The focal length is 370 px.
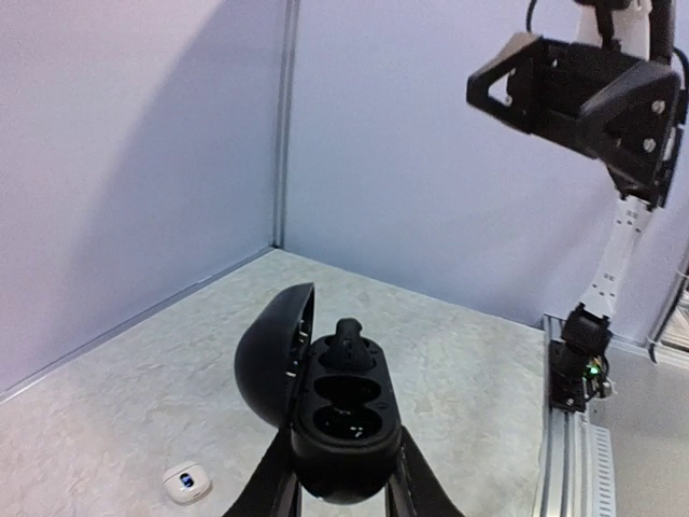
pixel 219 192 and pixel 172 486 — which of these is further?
pixel 219 192

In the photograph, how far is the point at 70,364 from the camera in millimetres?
475

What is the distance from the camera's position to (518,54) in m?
0.165

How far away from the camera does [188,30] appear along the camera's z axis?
0.564 meters

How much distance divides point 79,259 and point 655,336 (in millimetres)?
1185

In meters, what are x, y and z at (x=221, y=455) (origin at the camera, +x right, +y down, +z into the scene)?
(-0.149, 0.252, 0.393)

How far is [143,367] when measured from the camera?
1.671ft

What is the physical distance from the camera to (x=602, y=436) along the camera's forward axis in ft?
1.397

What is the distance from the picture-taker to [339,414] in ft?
0.251

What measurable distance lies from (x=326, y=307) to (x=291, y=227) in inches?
14.02

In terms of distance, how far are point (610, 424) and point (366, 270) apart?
674mm

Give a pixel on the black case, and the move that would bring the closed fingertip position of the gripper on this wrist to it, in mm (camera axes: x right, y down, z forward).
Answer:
(334, 420), offset (-2, -15, -17)

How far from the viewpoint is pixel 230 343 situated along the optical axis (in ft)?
1.971

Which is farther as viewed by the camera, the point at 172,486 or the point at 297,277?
the point at 297,277

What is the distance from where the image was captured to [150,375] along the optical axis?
1.627 ft

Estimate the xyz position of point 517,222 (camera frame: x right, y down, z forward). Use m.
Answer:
(0.382, -0.066, 0.732)

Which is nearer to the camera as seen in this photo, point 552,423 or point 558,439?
point 558,439

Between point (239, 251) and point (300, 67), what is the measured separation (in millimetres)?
497
